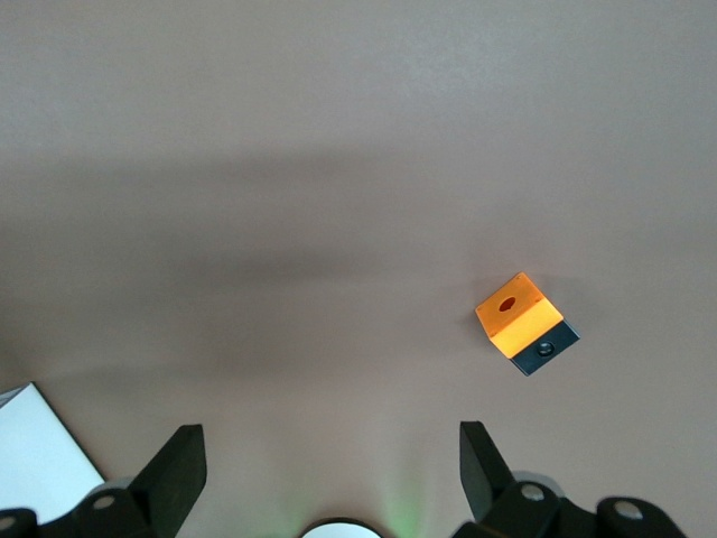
**remaining gripper advance to the orange cube at pixel (517, 316)? A rough figure will do.**
274 mm.

**Quick one: lateral offset from the jaws to the orange cube at pixel (517, 316)? A rough figure will do.**
Should be 172 mm right.

